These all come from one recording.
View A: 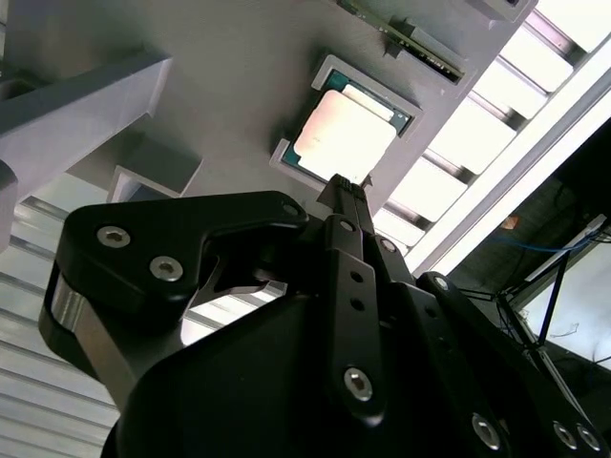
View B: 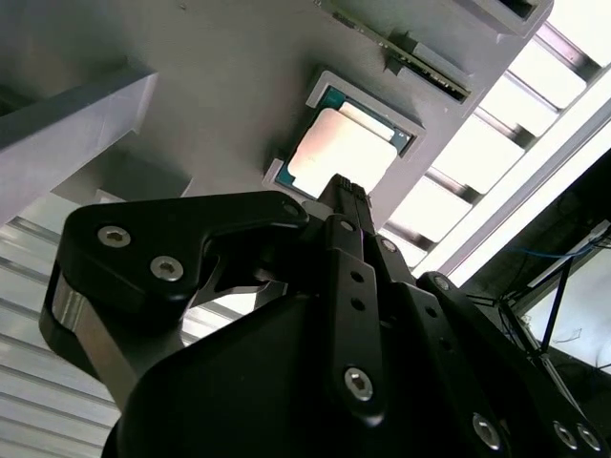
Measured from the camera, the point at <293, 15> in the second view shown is 16.4 cm away.
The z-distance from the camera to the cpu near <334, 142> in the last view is 17.8 cm.
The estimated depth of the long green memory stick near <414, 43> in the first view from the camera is 15.8 cm.
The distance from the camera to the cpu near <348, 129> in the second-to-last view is 19.2 cm.
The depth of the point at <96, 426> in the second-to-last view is 38.3 cm.
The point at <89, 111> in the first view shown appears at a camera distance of 13.2 cm.
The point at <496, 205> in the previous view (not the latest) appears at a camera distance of 23.8 cm.
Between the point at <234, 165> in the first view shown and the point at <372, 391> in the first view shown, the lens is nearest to the point at <372, 391> in the first view shown.
